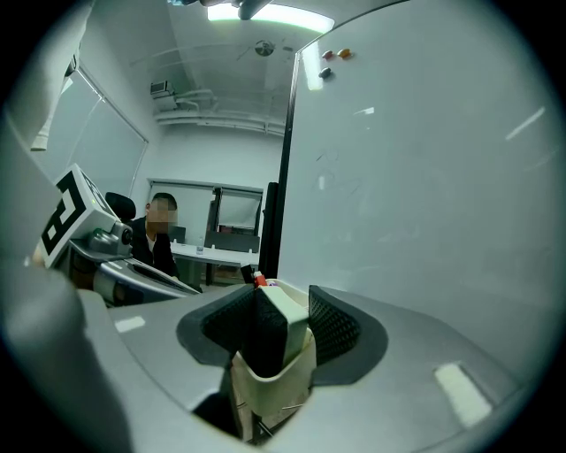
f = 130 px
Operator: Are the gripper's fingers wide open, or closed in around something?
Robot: The fingers are closed in around a black and whitish block.
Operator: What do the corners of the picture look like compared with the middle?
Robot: Dark, almost black
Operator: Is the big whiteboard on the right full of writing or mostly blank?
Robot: Mostly blank
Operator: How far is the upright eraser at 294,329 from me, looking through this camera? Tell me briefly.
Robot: Roughly 3.0 in from the viewpoint.
